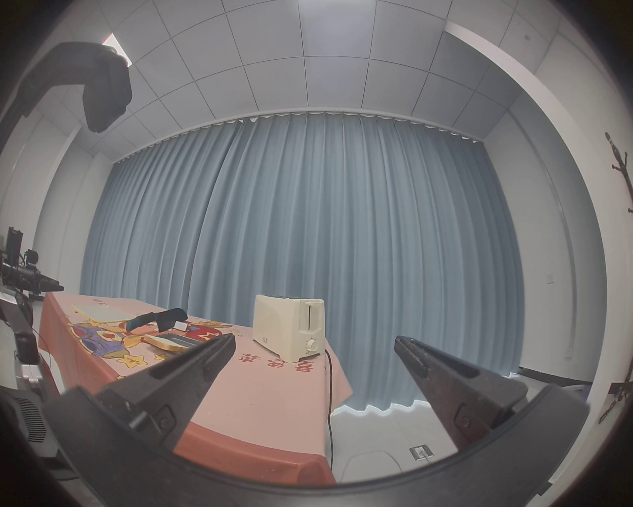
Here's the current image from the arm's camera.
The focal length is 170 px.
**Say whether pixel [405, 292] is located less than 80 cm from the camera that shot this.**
No.

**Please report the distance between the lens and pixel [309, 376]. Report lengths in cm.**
31.4 cm.

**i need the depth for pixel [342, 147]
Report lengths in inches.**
58.3 in.

